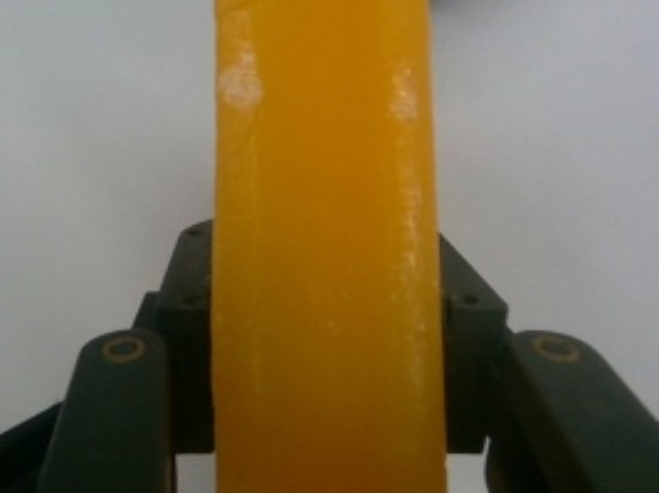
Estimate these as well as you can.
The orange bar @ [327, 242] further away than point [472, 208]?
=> no
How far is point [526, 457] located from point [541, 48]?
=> 194 millimeters
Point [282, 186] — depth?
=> 67 millimeters
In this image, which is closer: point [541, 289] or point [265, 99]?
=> point [265, 99]
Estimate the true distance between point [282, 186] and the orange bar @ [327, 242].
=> 9 millimeters
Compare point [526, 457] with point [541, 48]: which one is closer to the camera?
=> point [526, 457]
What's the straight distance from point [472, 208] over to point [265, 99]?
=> 151 millimeters
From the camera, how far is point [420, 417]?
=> 69 millimeters
